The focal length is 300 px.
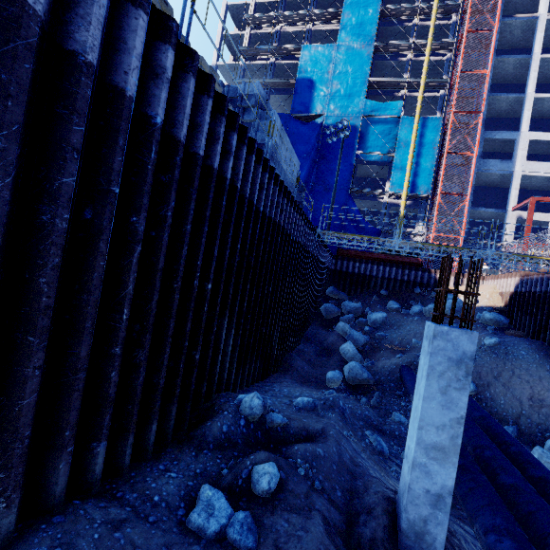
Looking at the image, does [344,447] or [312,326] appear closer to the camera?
[344,447]

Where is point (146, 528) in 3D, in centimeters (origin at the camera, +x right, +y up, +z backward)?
(-146, -288, -346)

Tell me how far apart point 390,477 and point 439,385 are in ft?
13.4

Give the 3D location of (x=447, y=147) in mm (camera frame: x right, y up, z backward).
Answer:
(16677, 12340, -29065)

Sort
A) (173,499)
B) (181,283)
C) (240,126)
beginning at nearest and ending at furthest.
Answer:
1. (173,499)
2. (181,283)
3. (240,126)

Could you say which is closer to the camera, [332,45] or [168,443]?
[168,443]

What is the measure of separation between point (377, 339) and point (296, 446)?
48.6 feet

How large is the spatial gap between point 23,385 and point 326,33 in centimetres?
4653

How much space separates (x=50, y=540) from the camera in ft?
9.52

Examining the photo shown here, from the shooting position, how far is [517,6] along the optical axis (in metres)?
33.4

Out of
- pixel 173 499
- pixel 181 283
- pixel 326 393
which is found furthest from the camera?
pixel 326 393

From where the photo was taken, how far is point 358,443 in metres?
7.46

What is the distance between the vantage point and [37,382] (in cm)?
281

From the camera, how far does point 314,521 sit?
4124mm

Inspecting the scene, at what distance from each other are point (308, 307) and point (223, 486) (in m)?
13.5

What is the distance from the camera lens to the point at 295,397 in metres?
8.57

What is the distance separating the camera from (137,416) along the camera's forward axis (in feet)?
14.7

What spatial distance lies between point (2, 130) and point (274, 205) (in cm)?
664

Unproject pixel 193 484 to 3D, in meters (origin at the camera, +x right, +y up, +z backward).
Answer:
(-1.15, -2.99, -4.34)

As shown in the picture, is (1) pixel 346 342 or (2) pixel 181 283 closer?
(2) pixel 181 283

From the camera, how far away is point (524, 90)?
3365 centimetres

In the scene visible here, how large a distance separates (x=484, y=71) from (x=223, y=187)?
117 ft

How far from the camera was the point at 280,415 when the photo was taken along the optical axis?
6231 millimetres
